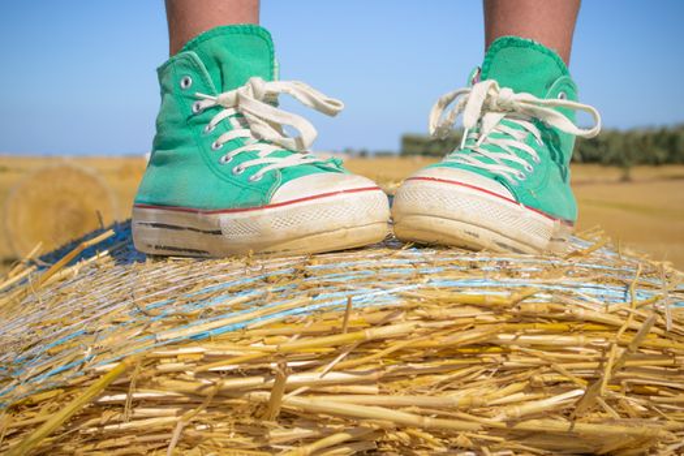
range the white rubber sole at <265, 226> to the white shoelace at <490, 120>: 21.8 cm
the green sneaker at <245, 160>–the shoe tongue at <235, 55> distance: 9.2 cm
